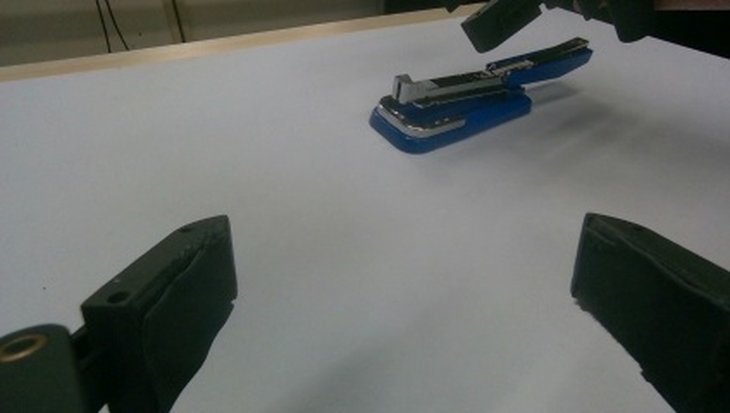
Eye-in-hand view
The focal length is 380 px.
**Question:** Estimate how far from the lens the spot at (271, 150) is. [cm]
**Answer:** Maybe 24.6 cm.

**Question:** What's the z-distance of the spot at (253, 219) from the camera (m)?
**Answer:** Somewhere near 0.199 m.

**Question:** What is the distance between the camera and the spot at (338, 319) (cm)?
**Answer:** The depth is 16.0 cm.

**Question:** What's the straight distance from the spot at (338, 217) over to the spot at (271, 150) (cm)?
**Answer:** Close to 7.6 cm.

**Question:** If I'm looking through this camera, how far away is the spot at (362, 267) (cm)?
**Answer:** The depth is 18.1 cm.

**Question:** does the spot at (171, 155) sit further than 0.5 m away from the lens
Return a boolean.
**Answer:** false

